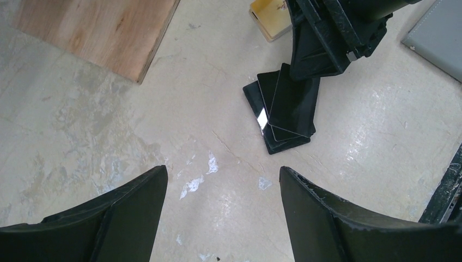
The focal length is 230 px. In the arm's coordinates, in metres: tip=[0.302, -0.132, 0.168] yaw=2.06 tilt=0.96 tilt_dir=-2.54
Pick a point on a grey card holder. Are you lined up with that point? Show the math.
Grey card holder: at (433, 38)
Where the gripper would land if lowered straight down: (245, 165)
Gap right in the picture ≈ 0.225 m
Gap up in the picture ≈ 0.151 m
Picture right, in the arm's axes = (cos(yaw), sin(yaw)) = (cos(2.06), sin(2.06)) = (-0.470, 0.883)
Picture up, in the arm's axes = (-sin(yaw), cos(yaw)) = (-0.883, -0.470)
Move = gap right × picture right + gap up × picture up = 0.225 × (-0.470, 0.883) + 0.151 × (-0.883, -0.470) = (-0.239, 0.128) m
Goal = tip + move = (0.302, -0.132) + (-0.239, 0.128) = (0.063, -0.004) m
Distance to move = √((-0.239)² + 0.128²) = 0.271 m
Lined up (within 0.02 m)? 0.271 ≥ 0.02, so no
